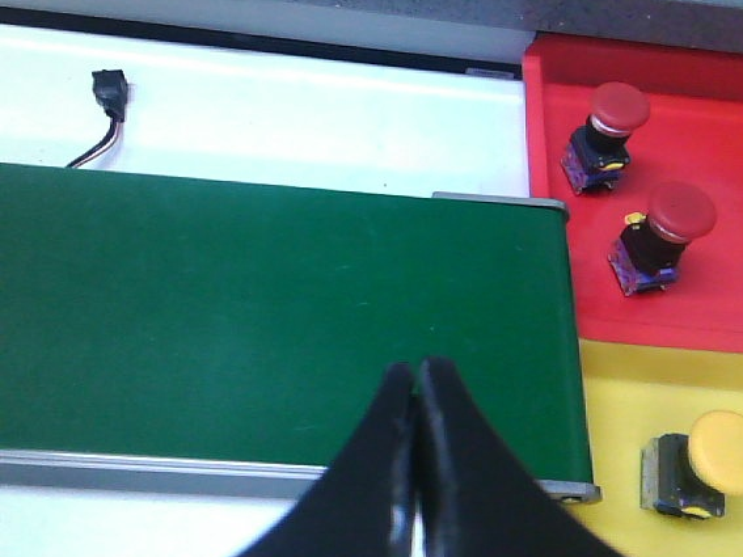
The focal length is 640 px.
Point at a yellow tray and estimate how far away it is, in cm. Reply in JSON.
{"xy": [645, 391], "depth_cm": 38.0}
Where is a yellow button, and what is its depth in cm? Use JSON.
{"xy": [731, 459], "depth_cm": 28.8}
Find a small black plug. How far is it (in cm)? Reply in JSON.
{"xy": [109, 83], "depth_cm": 45.5}
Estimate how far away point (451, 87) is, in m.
0.503
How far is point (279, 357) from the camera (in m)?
0.304
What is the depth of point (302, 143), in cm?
46.0
